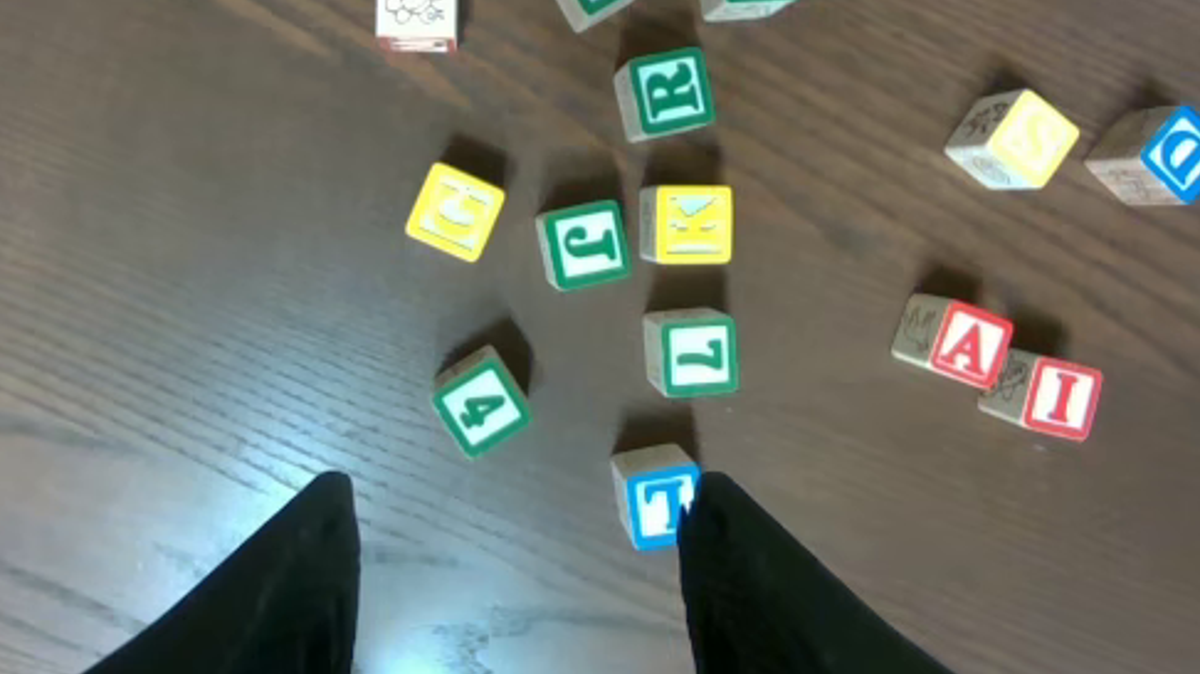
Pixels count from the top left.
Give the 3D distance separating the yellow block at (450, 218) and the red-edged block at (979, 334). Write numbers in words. Nine inches.
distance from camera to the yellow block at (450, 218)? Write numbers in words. Twelve inches.
